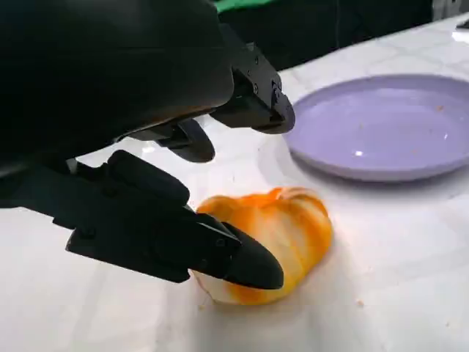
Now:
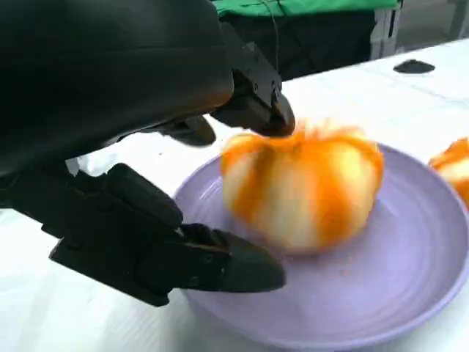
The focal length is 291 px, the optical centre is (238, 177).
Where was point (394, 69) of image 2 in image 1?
[457, 27]
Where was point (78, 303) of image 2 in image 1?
[225, 183]
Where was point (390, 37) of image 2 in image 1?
[453, 2]
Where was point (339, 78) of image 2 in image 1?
[401, 40]
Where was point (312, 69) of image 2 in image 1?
[369, 35]
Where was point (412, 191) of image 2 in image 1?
[468, 107]
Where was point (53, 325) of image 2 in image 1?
[214, 193]
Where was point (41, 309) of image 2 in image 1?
[201, 187]
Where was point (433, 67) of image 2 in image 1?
out of view
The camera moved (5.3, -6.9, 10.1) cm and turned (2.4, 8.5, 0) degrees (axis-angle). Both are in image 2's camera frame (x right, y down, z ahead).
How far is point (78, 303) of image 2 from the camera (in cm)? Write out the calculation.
Same point in image 1: (225, 183)
Lens distortion: small
Without the rotation = (225, 183) rotated by (-2.4, -8.5, 0) degrees = (181, 195)
Disparity in y = 195 - 303 = -108 px
Pixels from centre = 195 - 177 = 18 px
Depth = (focal length * move down - pixels from centre * move ahead) / disparity = (291 * (-6.9) - 18 * 10.1) / (-108) = (-2007.9 - 181.8) / (-108) = -2189.7 / (-108) = 20.3 cm
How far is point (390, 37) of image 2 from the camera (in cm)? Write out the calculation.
Same point in image 1: (453, 2)
Lens distortion: small
Without the rotation = (453, 2) rotated by (-2.4, -8.5, 0) degrees = (389, 33)
Disparity in y = 33 - 37 = -4 px, too small to triangulate
Depth by eye ≈ 80.3 cm
